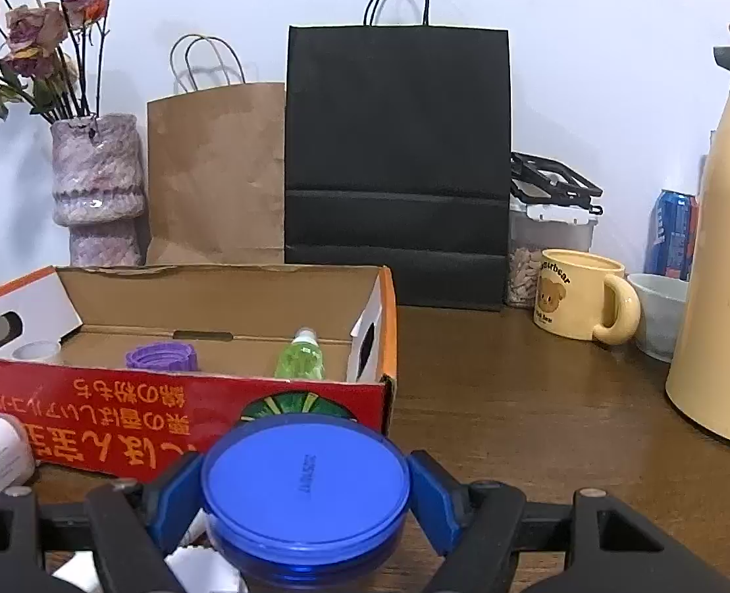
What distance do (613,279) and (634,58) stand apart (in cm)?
38.5

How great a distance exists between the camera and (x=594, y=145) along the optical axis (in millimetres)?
616

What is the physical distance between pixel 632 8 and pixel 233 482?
0.78 metres

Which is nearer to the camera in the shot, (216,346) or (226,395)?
(226,395)

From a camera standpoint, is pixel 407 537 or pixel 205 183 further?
pixel 205 183

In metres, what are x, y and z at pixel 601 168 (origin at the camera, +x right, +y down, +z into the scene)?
(0.338, -0.186, 0.624)

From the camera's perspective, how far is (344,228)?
55.8 centimetres

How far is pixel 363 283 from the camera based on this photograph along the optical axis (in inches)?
16.59

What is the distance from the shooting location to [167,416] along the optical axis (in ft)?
0.67

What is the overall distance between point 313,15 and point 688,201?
1.875 feet

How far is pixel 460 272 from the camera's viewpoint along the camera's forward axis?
0.56m

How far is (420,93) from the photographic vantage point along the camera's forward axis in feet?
1.69

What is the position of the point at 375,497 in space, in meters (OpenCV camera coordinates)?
(0.003, 0.050, 0.117)

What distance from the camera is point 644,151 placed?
1.995 feet

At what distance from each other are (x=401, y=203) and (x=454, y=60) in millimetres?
179

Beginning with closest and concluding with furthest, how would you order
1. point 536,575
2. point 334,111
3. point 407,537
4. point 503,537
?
point 503,537 → point 536,575 → point 407,537 → point 334,111

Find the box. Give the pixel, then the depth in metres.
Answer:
[147,404], 0.203 metres

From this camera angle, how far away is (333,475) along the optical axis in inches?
4.87
